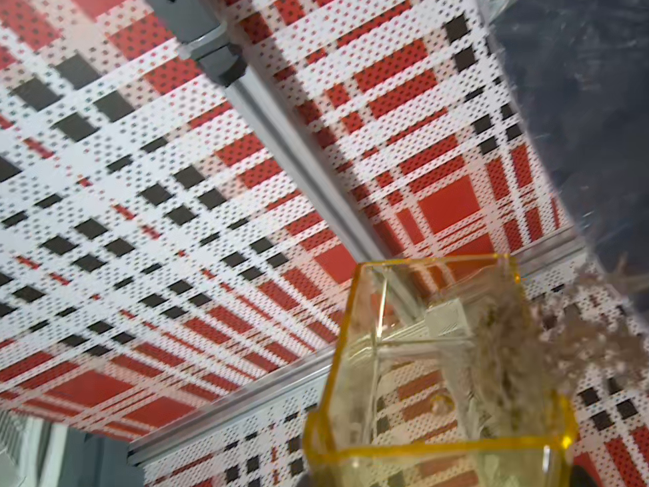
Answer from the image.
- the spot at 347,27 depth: 15.2 inches
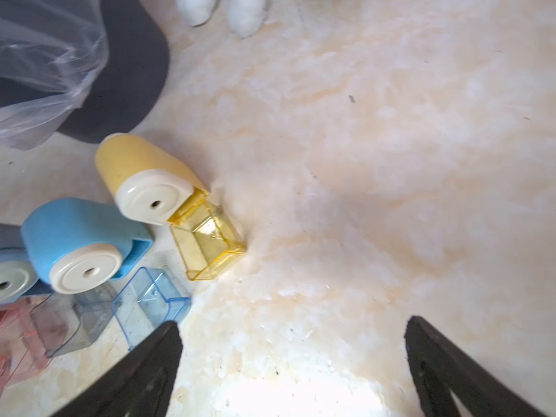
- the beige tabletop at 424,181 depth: 8.1 inches
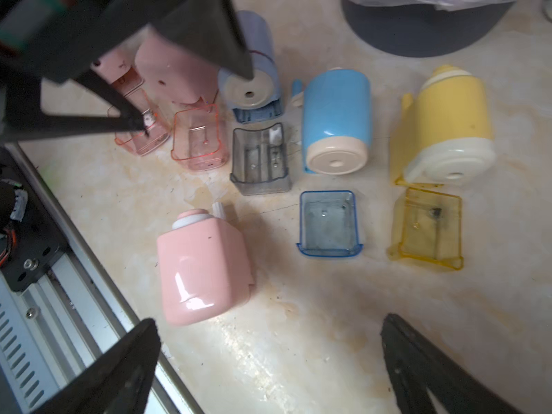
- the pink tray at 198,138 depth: 11.2 inches
